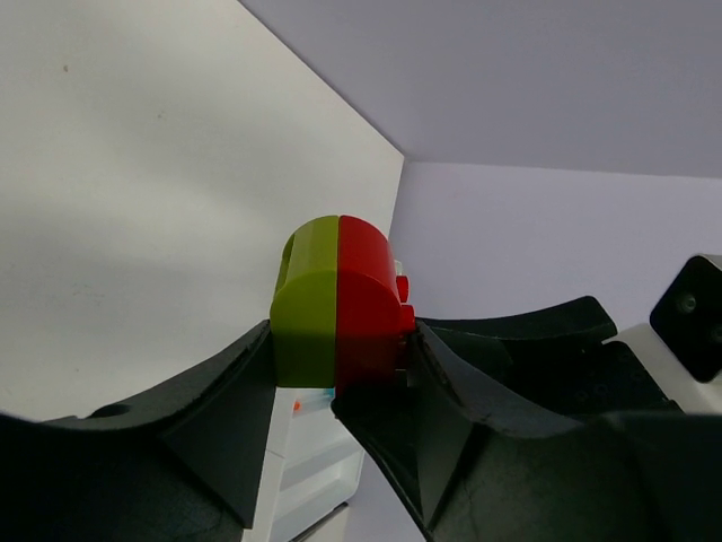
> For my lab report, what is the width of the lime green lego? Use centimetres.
1.7
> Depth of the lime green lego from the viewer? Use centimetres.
12.2
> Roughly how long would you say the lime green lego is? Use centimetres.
5.1
